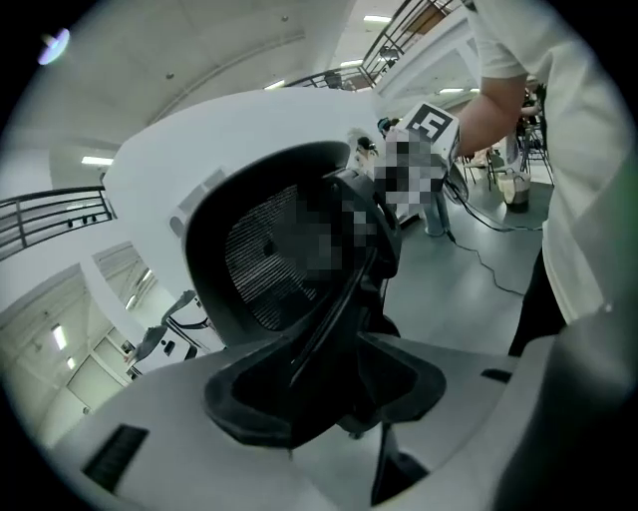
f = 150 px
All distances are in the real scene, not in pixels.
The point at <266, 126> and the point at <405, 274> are 2.12 m apart.
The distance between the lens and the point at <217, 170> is 1.20 m.
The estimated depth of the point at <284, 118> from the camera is 1.28 m.
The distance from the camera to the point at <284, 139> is 1.36 m.
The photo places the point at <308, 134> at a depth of 1.39 m.
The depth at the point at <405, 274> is 1.34 m.
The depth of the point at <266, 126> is 1.27 m.
